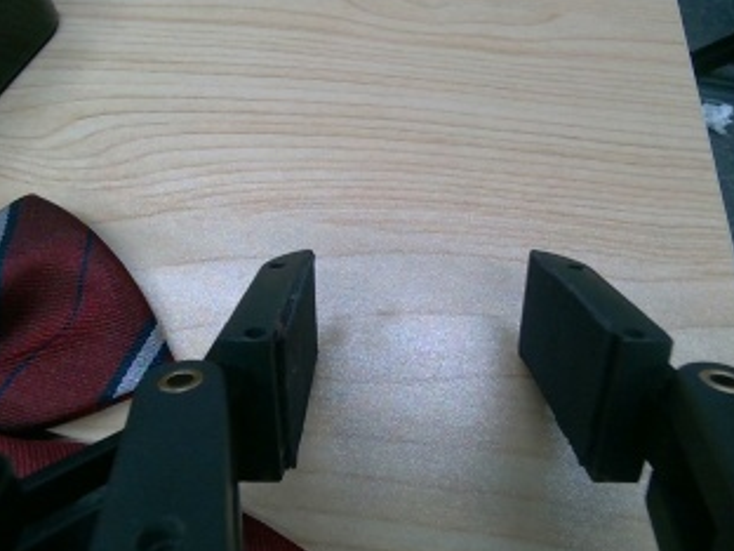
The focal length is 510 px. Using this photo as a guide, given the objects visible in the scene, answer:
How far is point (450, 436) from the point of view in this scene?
102 mm

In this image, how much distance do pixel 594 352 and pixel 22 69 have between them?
0.18 meters

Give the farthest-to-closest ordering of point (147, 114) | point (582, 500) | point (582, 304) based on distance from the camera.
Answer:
point (147, 114), point (582, 500), point (582, 304)

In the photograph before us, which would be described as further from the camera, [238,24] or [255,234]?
[238,24]

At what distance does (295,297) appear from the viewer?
0.08 metres

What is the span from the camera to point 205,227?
12.7cm

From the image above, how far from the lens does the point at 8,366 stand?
100 mm

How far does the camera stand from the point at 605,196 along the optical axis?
0.427 ft

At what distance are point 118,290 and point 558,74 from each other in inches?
5.32

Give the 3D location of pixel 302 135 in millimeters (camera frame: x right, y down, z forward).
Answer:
(-18, -39, 141)

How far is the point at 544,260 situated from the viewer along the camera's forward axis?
0.09m

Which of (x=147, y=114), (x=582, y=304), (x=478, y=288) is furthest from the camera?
(x=147, y=114)

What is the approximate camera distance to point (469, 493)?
0.317 feet

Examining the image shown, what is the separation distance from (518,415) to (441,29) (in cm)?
12.3

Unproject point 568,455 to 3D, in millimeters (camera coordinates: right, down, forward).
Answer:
(40, 35, 100)

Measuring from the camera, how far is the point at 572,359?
0.251 ft

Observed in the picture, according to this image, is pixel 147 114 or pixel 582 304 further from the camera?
pixel 147 114

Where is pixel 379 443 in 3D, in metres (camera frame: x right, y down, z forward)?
(0.003, 0.033, 0.101)

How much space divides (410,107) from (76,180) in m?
0.09

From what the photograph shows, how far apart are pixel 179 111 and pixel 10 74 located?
54mm

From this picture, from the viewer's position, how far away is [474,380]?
4.22 inches

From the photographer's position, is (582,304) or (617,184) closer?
(582,304)
